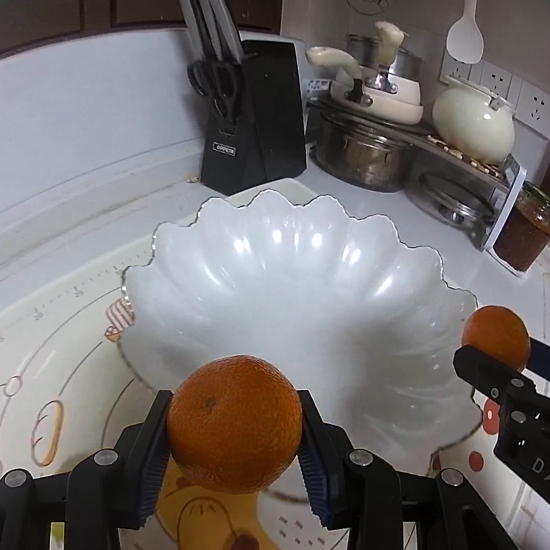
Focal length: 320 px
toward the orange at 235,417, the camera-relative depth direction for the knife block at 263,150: closer
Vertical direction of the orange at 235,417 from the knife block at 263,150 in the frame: down
